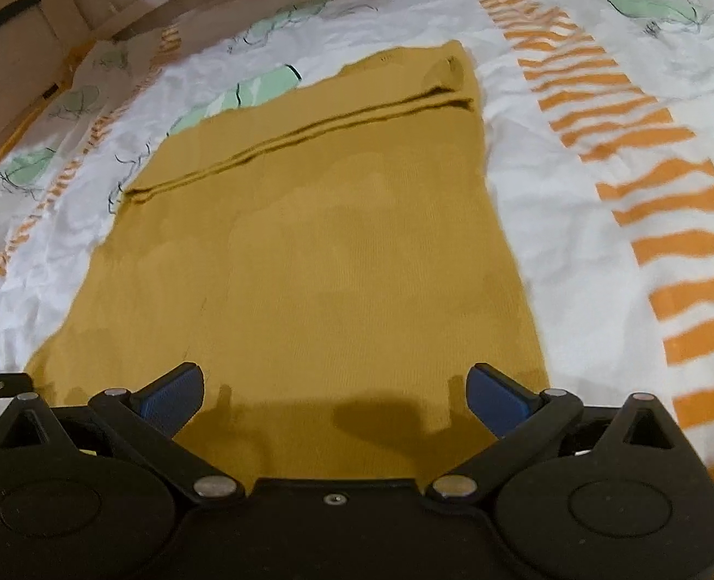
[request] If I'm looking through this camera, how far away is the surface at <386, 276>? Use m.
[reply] 0.203 metres.
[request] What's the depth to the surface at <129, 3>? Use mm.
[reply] 949 millimetres.
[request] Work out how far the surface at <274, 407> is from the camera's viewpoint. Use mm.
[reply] 173 millimetres.
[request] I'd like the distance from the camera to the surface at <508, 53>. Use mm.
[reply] 331 millimetres.
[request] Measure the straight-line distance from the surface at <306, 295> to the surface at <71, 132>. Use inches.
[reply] 34.4 inches.
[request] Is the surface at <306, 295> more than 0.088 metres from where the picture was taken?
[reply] Yep.
